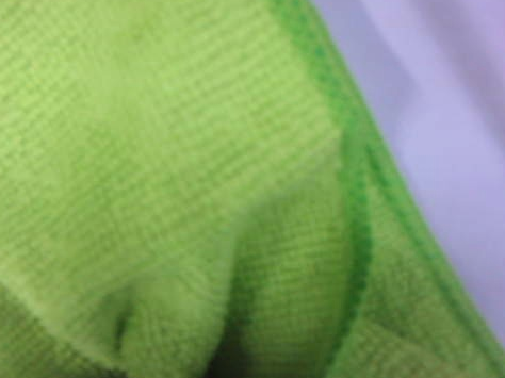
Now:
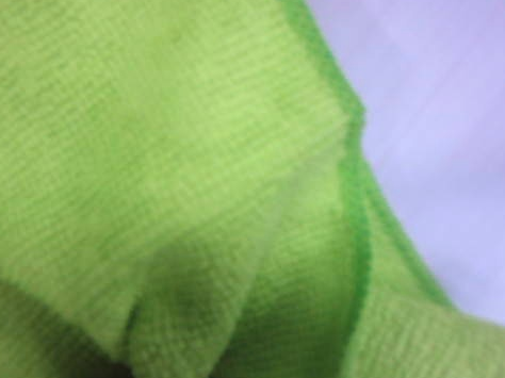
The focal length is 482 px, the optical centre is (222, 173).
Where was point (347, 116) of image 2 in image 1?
moved
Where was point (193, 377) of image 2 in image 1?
moved
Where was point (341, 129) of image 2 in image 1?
moved
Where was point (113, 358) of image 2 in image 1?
moved
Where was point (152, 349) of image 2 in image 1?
moved
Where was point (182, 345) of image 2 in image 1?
moved
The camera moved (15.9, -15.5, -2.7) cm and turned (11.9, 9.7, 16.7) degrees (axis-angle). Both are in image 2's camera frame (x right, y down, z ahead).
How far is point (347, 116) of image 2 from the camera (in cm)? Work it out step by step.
Same point in image 1: it moved, so can't triangulate
Estimated depth: about 9.1 cm
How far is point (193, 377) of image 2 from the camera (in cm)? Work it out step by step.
Same point in image 1: it moved, so can't triangulate
Estimated depth: about 8.2 cm
